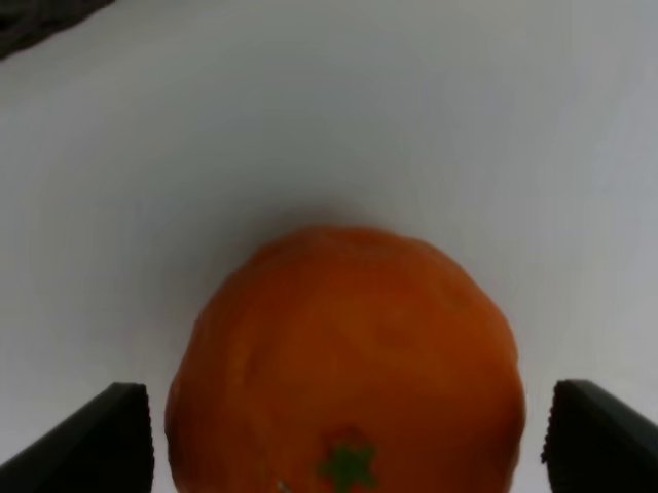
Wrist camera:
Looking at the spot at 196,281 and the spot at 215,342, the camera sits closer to the spot at 215,342.
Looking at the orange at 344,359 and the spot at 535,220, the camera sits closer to the orange at 344,359.
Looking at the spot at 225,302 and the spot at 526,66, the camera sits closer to the spot at 225,302.
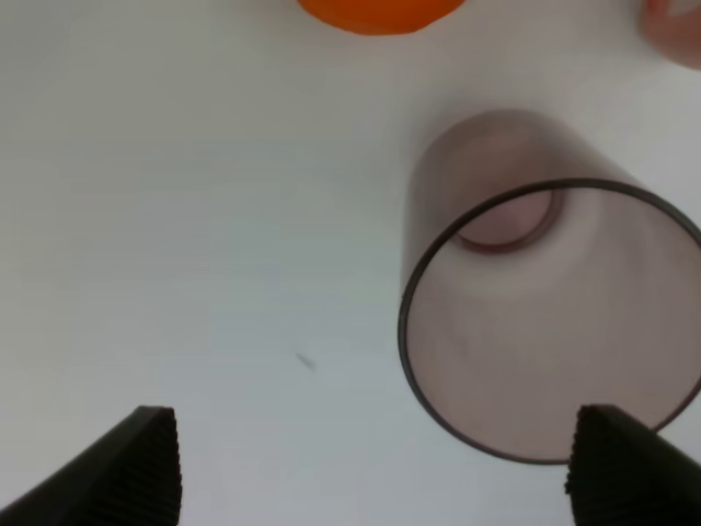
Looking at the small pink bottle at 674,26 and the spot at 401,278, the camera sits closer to the small pink bottle at 674,26.
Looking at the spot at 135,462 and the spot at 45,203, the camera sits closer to the spot at 135,462.
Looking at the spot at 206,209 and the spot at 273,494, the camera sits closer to the spot at 206,209.
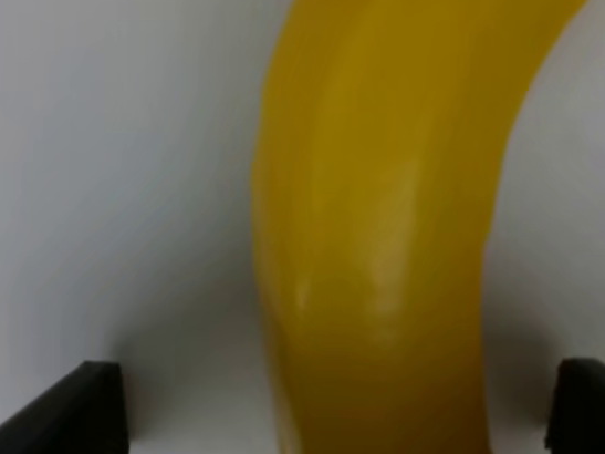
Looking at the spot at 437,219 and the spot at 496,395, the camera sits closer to the spot at 437,219.
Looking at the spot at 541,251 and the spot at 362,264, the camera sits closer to the spot at 362,264.
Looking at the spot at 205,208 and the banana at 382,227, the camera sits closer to the banana at 382,227.
